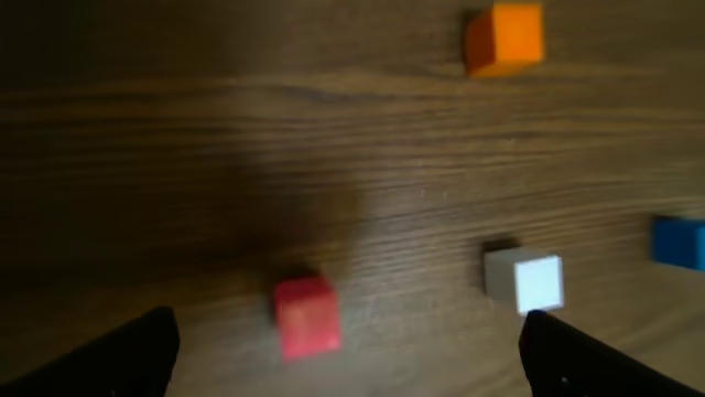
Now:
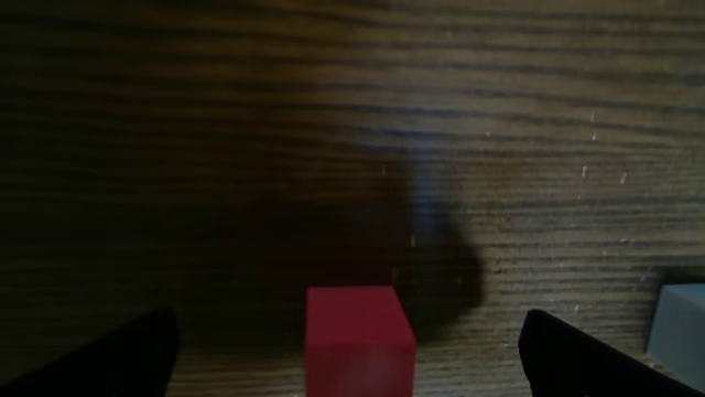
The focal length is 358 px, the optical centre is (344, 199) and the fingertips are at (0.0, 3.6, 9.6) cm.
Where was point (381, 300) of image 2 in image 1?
[316, 283]
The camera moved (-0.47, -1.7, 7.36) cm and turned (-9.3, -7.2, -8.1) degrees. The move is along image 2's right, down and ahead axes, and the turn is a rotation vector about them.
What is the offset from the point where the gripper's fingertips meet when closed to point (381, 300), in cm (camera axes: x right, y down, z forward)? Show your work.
Same point in image 1: (316, 283)
Lens distortion: small
Corrected for the turn = (316, 283) rotated by (9.3, 7.2, 8.1) degrees = (354, 222)
Shift in y = 222 - 300 = -78 px
Pixels from centre = 222 - 199 = 23 px
Depth = (focal length * move down - pixels from centre * move ahead) / shift = (358 * (-1.7) - 23 * 7.36) / (-78) = (-608.6 - 169.28) / (-78) = -777.88 / (-78) = 10.0 cm
Right of the camera = (x - centre x) * depth / focal length = (381 - 344) * 10.0 / 358 = 1.0 cm
Down from the camera = (y - centre y) * depth / focal length = (300 - 199) * 10.0 / 358 = 2.8 cm
From the fingertips = (right, down, depth) - fingertips = (1.0, 2.8, 10.0) - (0.0, 3.6, 9.6) = (1.0, -0.8, 0.4) cm
Would closing now pinch that exact spot? maybe
